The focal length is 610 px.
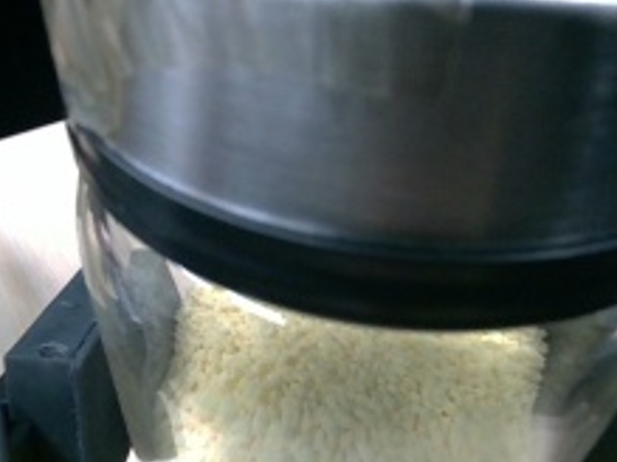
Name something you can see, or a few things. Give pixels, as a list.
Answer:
- jar (353,333)

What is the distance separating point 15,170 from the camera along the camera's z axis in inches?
16.72

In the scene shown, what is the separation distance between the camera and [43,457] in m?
0.07

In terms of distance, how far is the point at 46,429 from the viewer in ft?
0.23

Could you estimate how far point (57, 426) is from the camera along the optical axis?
0.07 m

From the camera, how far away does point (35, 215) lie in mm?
383

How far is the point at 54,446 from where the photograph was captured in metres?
0.07

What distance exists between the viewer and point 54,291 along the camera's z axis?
0.33m

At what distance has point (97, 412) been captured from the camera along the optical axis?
7.5cm
